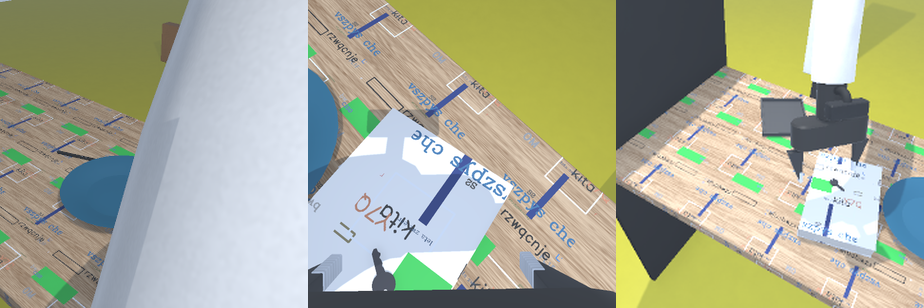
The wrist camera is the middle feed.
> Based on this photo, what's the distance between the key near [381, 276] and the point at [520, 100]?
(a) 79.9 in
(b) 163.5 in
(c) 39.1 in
c
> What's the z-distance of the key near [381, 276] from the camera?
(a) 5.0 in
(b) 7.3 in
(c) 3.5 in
b
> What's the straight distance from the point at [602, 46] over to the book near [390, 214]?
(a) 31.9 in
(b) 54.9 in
b
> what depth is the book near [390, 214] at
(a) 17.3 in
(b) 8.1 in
b
